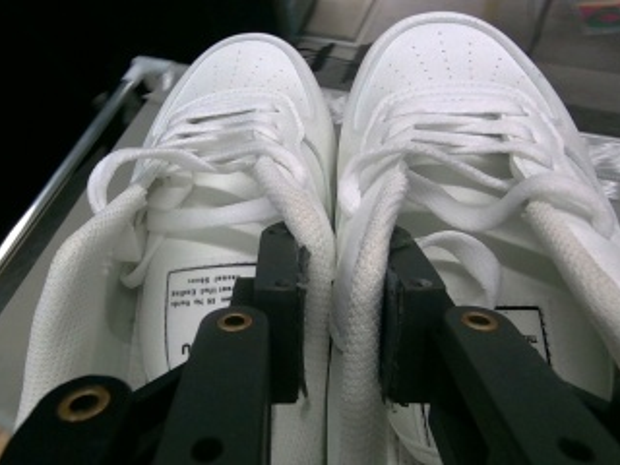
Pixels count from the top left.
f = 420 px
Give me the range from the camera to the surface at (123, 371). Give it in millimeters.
120 mm

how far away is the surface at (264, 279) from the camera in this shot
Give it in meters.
0.083 m

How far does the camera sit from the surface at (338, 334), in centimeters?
9.4 cm

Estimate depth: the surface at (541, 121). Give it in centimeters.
14.7 cm

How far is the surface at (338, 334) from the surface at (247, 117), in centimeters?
9.9 cm

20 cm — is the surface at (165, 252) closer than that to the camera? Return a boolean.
true

